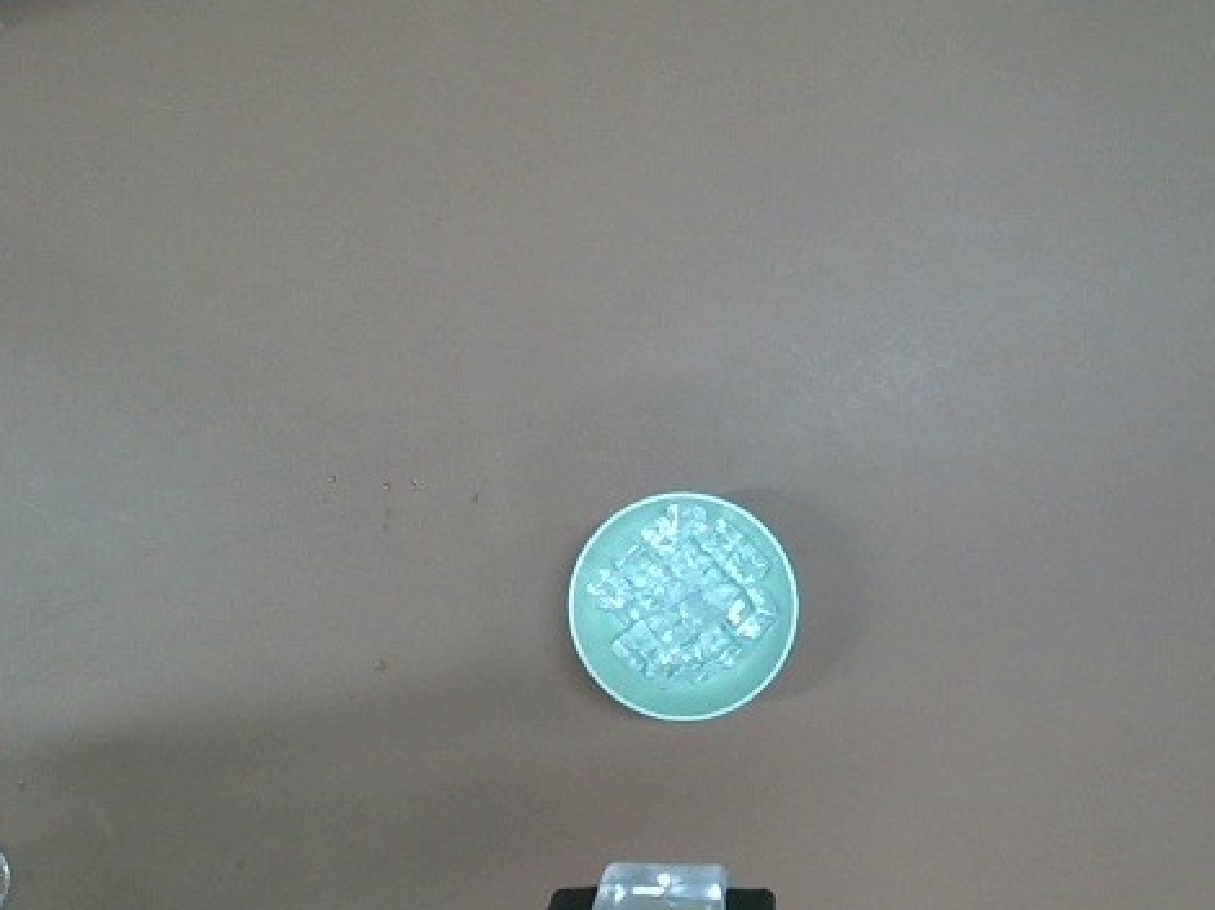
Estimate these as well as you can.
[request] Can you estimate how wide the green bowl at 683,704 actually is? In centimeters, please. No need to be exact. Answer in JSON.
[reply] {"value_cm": 14}
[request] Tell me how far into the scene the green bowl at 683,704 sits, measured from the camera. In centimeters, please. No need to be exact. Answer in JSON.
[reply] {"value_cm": 60}
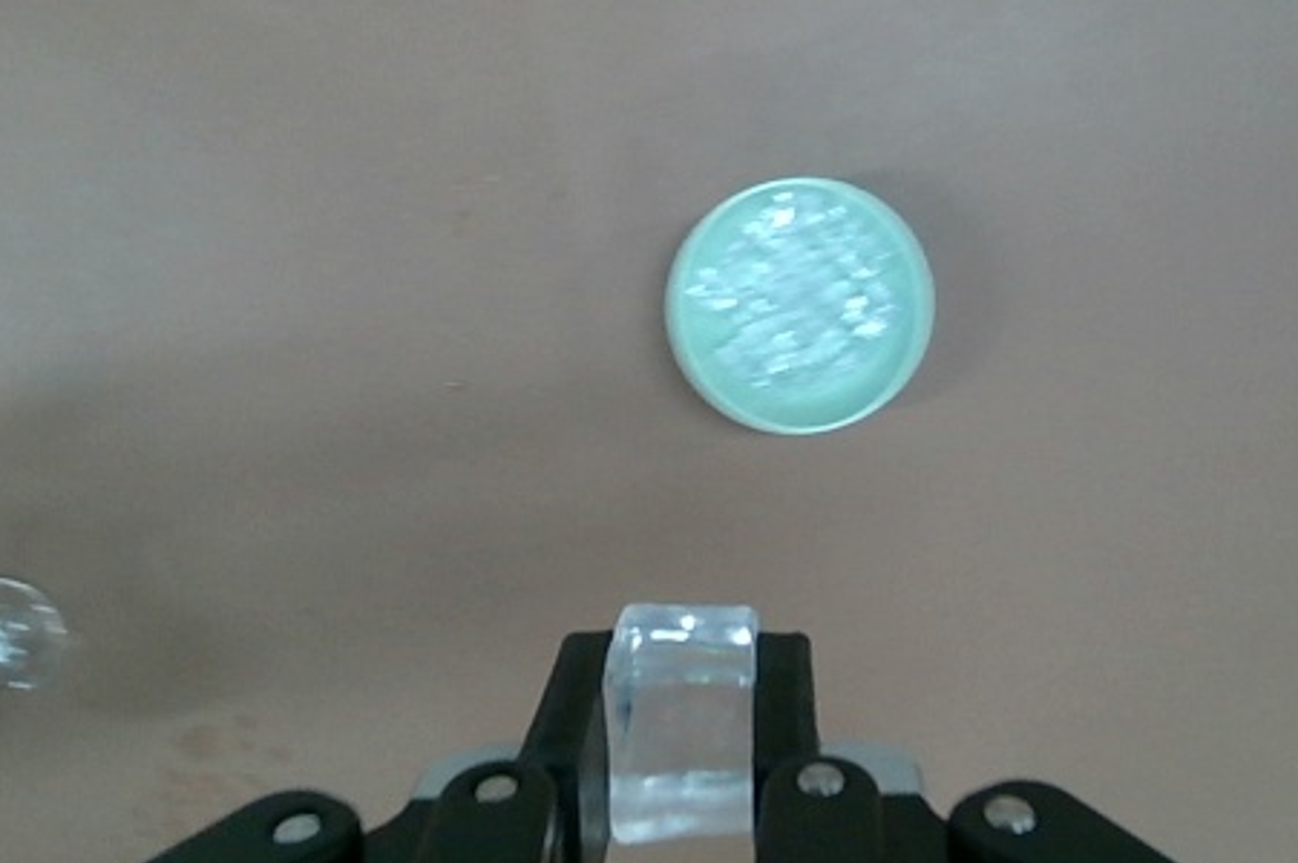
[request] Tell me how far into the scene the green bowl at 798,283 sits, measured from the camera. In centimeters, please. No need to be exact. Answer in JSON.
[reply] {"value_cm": 60}
